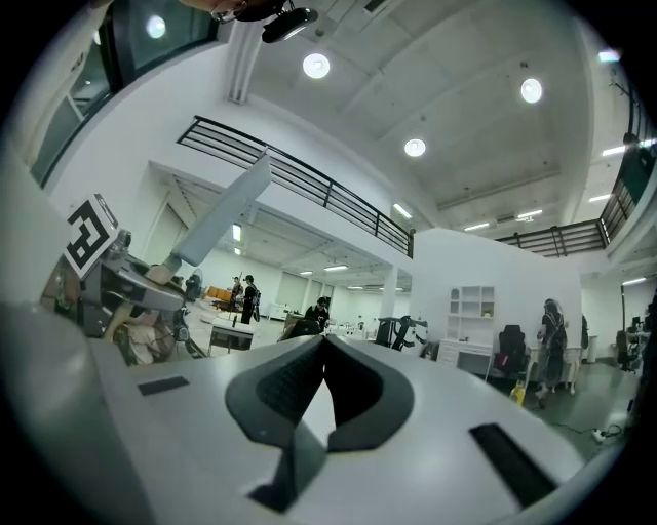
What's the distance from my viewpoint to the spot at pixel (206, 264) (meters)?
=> ~5.535 meters
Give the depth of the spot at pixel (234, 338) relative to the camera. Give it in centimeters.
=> ~189.3 centimeters
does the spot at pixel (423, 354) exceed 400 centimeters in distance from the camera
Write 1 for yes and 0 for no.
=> 0
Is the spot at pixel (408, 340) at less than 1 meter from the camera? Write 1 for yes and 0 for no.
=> 0
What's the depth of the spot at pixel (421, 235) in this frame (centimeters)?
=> ~421.2 centimeters
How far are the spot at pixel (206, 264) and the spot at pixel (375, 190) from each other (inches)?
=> ~277.2 inches
